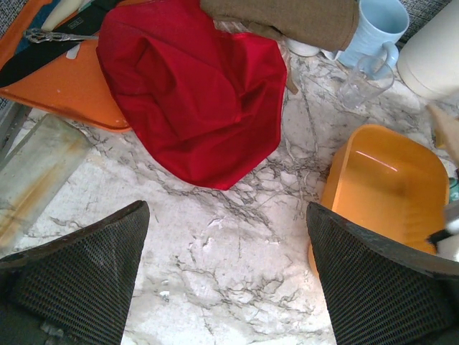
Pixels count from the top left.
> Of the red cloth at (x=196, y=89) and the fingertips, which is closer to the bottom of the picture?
The fingertips
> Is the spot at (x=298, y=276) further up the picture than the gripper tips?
No
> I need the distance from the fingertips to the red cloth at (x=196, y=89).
Roughly 24.6 cm
